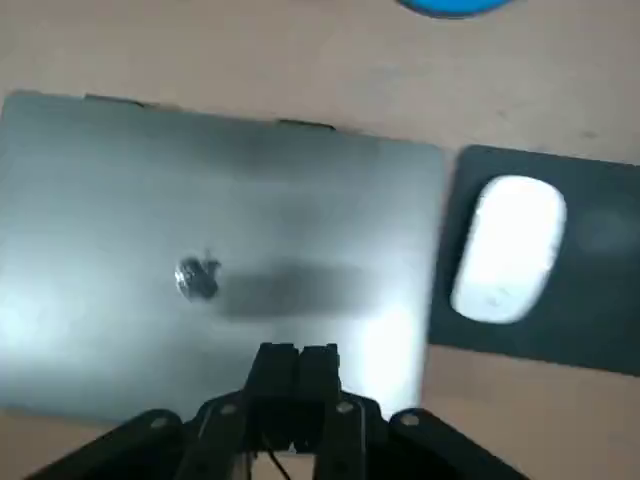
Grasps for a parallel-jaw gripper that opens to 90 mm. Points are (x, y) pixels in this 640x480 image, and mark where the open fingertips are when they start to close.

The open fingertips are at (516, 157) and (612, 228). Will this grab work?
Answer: No

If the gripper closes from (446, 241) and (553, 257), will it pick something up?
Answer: Yes

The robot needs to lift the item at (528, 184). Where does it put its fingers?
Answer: [[443, 233], [558, 259]]

